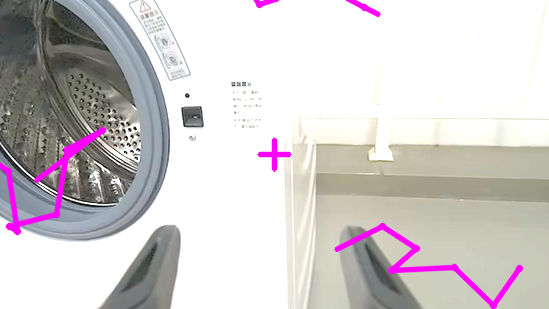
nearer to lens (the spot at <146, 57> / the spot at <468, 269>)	the spot at <146, 57>
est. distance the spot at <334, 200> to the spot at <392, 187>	190 millimeters
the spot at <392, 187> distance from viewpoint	1309 millimeters
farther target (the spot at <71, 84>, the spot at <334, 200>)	the spot at <334, 200>
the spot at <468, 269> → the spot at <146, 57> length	862 millimeters
